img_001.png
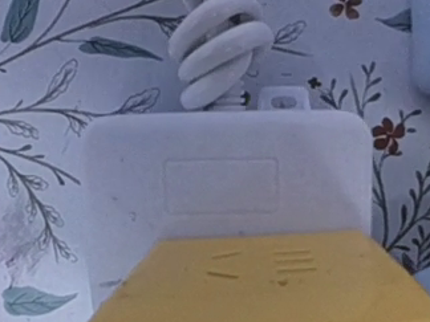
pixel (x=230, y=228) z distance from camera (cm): 10.8
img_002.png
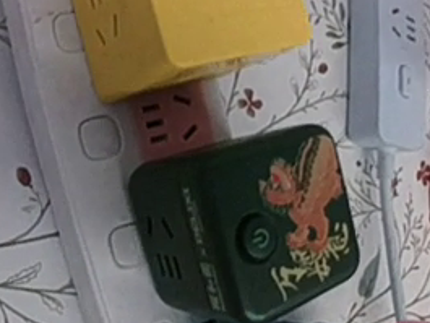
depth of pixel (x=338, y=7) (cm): 32.1
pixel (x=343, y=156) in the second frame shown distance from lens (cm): 31.0
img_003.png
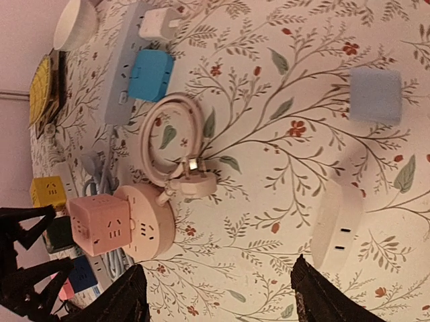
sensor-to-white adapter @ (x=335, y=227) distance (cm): 12.8
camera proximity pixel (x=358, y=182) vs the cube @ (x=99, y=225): pixel (x=358, y=182)
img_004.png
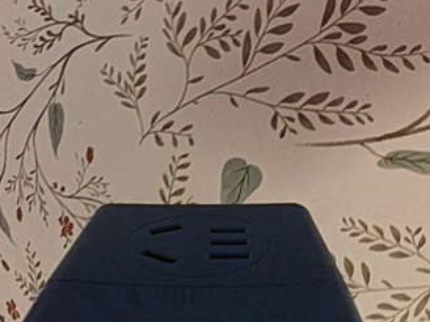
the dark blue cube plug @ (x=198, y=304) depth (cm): 7.5
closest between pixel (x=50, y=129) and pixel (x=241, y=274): pixel (x=241, y=274)
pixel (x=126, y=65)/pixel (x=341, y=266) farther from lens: pixel (x=126, y=65)
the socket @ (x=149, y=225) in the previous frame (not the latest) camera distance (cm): 25.2
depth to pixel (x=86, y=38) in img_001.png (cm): 15.4
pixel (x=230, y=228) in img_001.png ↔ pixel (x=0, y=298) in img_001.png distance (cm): 10.8
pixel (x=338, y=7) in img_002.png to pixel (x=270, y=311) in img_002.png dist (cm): 21.7
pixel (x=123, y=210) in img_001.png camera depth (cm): 11.0
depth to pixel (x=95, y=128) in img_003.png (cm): 35.8
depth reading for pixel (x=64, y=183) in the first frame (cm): 15.6
